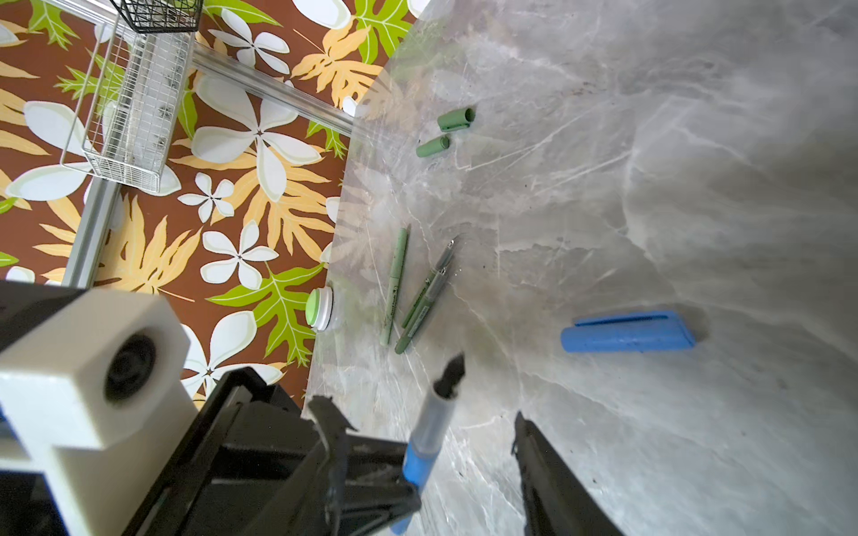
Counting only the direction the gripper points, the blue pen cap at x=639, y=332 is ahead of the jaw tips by 50 mm.
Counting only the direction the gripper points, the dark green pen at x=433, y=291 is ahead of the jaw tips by 195 mm.
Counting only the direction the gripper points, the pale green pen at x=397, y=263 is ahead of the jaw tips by 274 mm.
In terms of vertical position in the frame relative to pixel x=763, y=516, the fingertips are further up.
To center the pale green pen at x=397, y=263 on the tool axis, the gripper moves 33 mm to the left and 77 mm down.
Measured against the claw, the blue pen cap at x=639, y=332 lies right.
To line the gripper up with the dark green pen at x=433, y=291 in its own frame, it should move 9 mm to the right and 68 mm down.
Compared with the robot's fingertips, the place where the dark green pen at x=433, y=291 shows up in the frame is higher.
